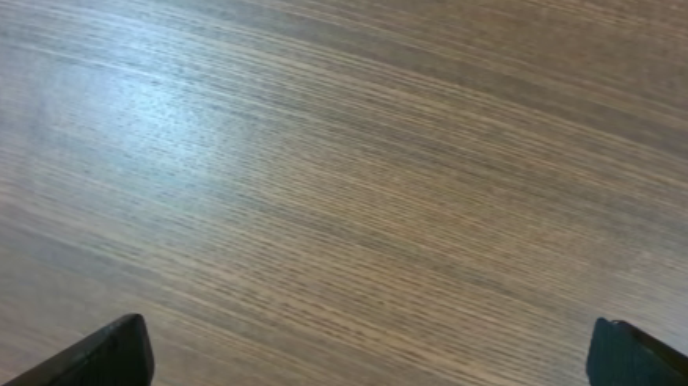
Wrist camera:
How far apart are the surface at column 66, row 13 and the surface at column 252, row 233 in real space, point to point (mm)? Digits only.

180

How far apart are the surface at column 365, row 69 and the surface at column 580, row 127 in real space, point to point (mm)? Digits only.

122

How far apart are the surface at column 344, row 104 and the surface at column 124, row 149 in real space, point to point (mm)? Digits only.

132

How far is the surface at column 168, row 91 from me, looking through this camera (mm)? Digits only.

302

